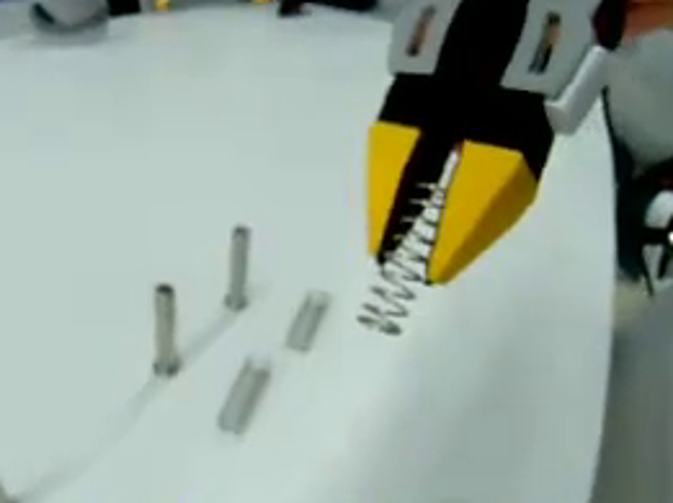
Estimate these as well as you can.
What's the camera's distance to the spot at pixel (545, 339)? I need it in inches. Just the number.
15.2
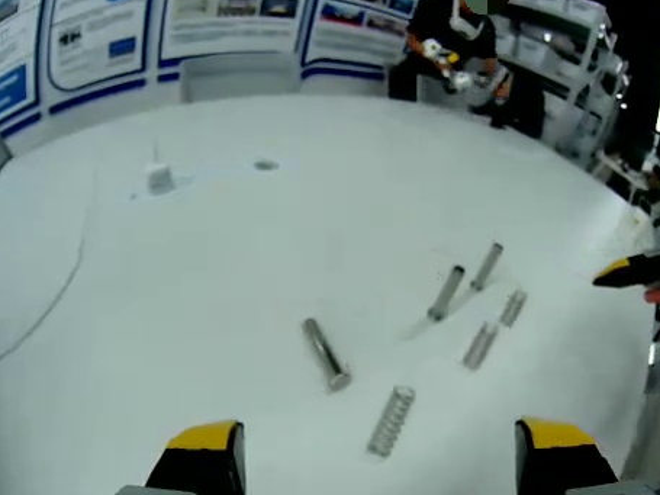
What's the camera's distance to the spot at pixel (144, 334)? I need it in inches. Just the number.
8.3
